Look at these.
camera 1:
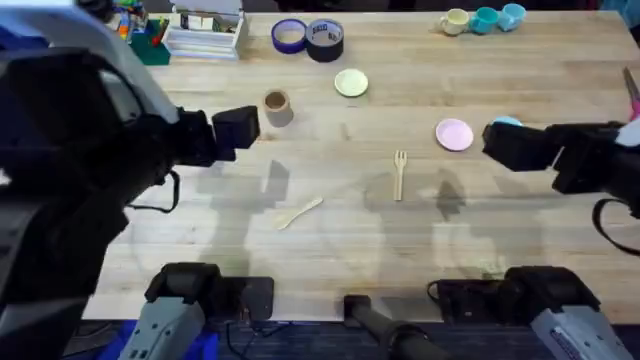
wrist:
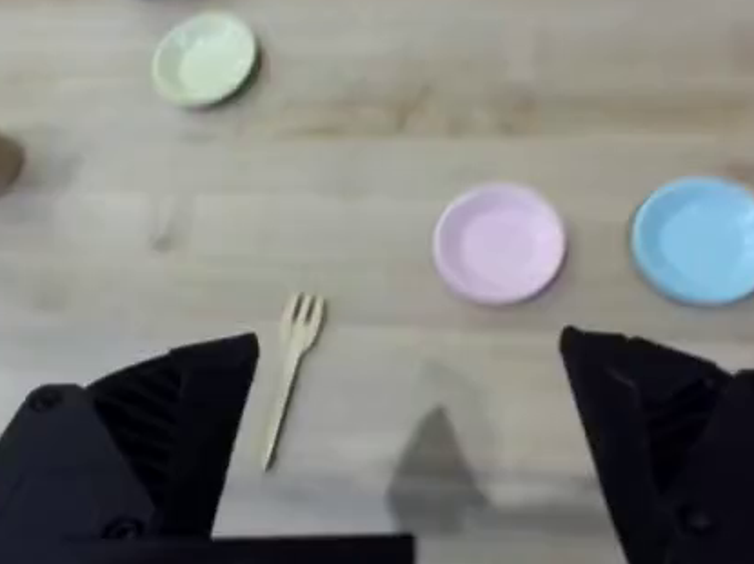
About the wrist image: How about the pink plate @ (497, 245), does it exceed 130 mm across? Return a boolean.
False
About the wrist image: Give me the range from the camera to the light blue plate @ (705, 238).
388 mm
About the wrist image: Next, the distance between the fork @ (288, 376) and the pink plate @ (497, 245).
153 mm
